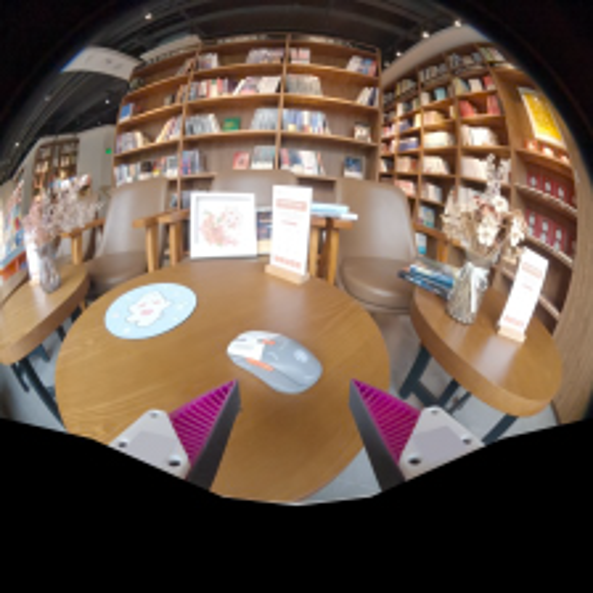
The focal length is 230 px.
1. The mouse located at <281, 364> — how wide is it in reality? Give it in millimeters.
I'd estimate 61 mm.
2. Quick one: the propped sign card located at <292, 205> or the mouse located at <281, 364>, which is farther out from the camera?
The propped sign card is the farther one.
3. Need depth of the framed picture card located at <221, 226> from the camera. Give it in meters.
Roughly 0.918 m.
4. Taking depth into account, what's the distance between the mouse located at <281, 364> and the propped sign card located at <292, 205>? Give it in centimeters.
Best guess: 35.1 cm.
